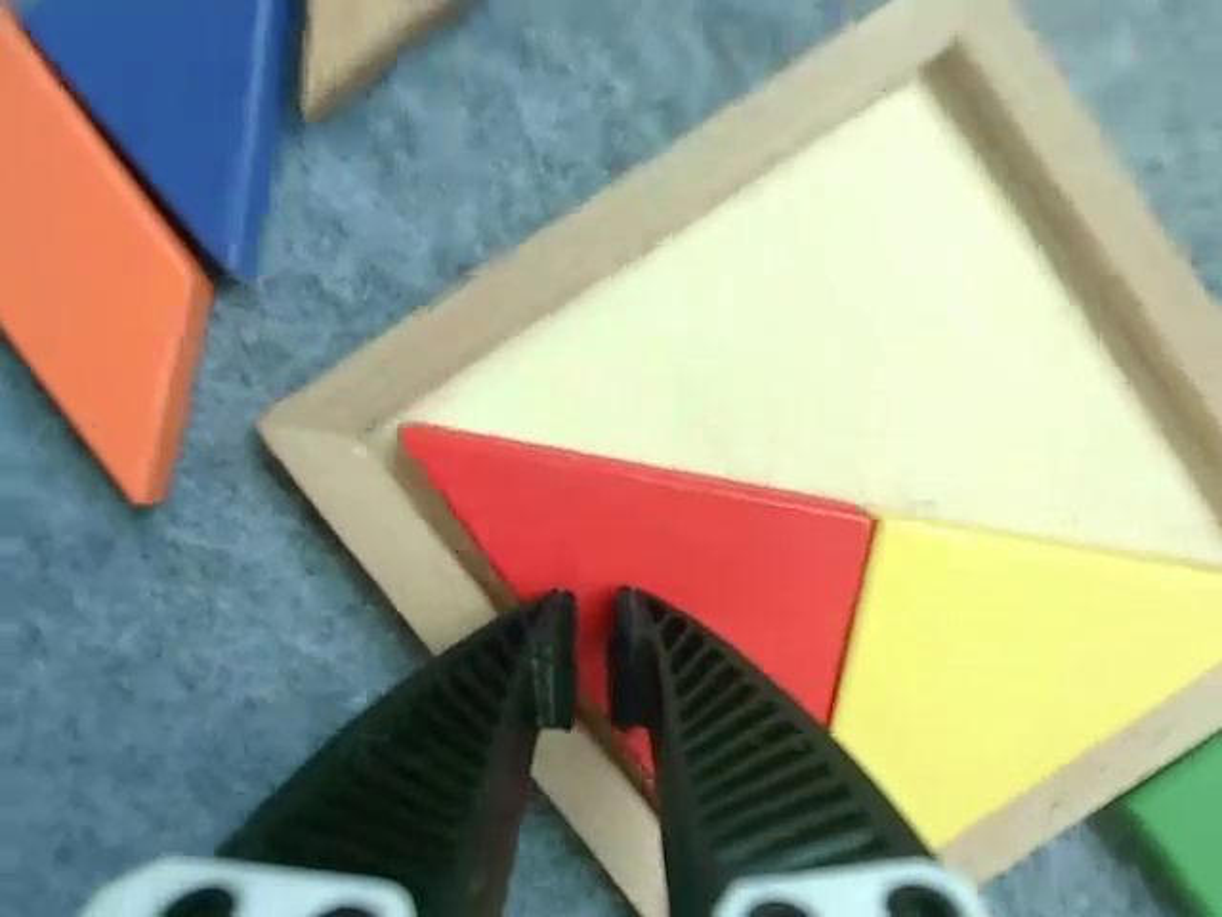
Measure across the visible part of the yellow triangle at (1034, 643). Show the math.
True size: about 3.9 cm
Edge pixels: (1008, 802), (1051, 542)
Size in the image = sqrt((1051 - 1008)^2 + (802 - 542)^2) = 264 px
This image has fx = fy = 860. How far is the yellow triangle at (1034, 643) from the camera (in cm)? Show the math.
Distance from the camera = focal length * true size / size in the image = 860 * 3.9 / 264 = 12.7 cm
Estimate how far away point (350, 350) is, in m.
0.12
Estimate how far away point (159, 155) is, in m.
0.11
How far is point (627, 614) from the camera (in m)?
0.11
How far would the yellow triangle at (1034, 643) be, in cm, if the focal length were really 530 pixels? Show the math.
Distance from the camera = focal length * true size / size in the image = 530 * 3.9 / 264 = 7.8 cm
